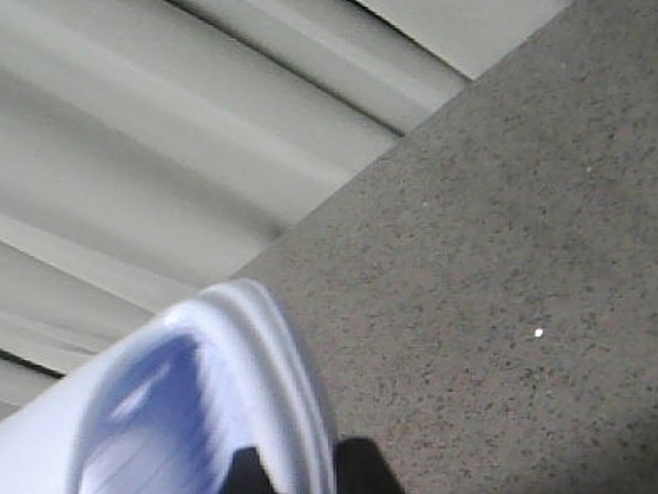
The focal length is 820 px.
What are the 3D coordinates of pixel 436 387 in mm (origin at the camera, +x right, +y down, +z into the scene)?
(63, 83, 484)

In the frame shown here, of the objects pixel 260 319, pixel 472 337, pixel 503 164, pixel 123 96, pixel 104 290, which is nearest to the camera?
pixel 260 319

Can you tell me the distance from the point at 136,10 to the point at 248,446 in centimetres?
52.3

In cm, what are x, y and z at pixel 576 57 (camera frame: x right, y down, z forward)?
(15.2, -11.6, 51.7)

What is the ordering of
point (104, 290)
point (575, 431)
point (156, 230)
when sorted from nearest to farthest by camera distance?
point (575, 431) → point (156, 230) → point (104, 290)

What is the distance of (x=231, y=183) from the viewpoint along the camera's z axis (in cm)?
74.5

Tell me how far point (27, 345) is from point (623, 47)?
2.533ft

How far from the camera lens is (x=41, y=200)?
723mm

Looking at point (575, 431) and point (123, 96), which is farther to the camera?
point (123, 96)

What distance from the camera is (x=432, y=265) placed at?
542 millimetres

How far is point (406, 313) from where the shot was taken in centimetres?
54.3

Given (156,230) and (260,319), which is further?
(156,230)

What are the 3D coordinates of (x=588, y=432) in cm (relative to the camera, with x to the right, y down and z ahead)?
(12.0, 8.6, 38.1)

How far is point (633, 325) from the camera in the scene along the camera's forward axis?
0.387 metres

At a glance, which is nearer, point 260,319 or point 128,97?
point 260,319

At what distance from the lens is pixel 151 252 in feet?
2.565

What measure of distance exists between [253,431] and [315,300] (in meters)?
0.544

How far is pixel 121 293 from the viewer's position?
858 mm

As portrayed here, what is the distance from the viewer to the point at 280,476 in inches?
3.88

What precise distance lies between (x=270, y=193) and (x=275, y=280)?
80 mm

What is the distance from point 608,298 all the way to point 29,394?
2.883 feet

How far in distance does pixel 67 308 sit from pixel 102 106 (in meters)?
0.281

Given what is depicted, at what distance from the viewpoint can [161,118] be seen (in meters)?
0.686
